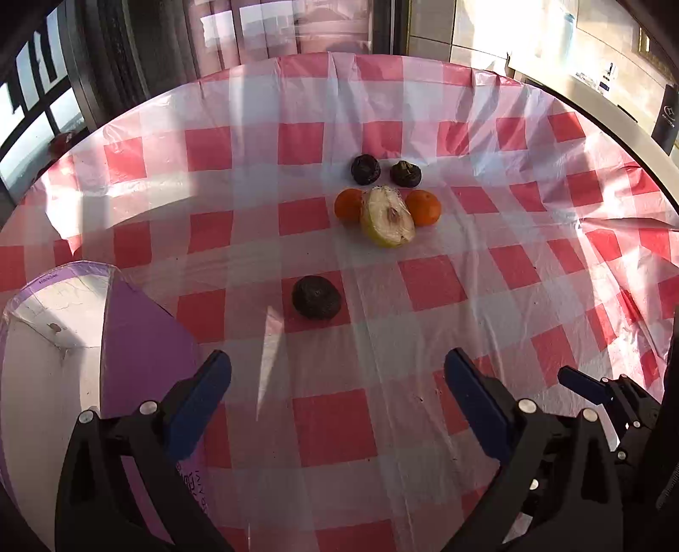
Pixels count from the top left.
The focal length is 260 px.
Estimate how far from the lens the dark wrinkled round fruit near (x=316, y=296) is. [mm]
Answer:
201
distance camera the surface at (x=122, y=347)
[mm]
Answer:
96
Tell me the distance from the viewpoint to the surface at (x=295, y=208). [mm]
Answer:
291
Check which of the surface at (x=464, y=365) and the surface at (x=178, y=174) is farther from the camera.
Answer:
surface at (x=178, y=174)
depth of the surface at (x=336, y=495)
[mm]
Answer:
139
distance from the surface at (x=122, y=347) to the dark wrinkled round fruit near (x=316, y=296)? [mm]
Answer:
142
How far does the surface at (x=336, y=495) sit from the surface at (x=178, y=174)? [mm]
Answer:
351
